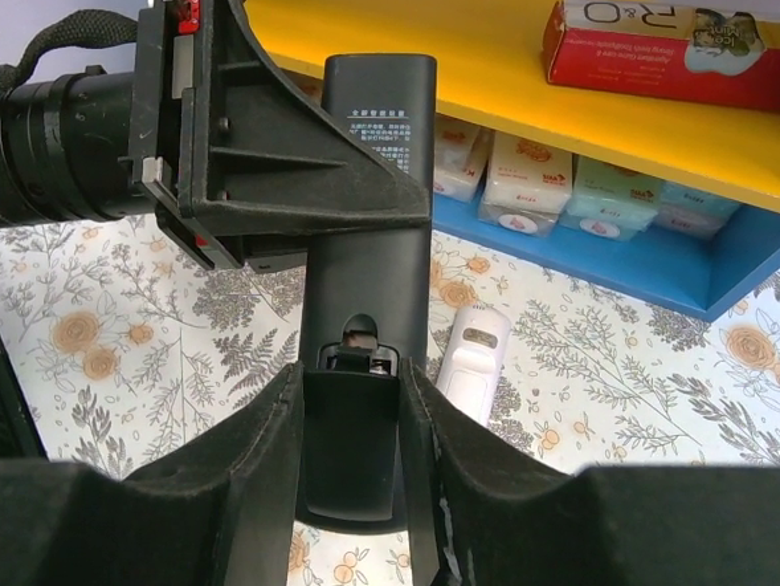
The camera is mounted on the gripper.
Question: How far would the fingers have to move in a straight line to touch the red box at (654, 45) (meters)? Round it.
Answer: Approx. 0.35 metres

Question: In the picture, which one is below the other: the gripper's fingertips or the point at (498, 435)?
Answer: The point at (498, 435)

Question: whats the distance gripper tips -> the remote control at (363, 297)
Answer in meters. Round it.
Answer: Approx. 0.04 metres

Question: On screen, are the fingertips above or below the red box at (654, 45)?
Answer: Below

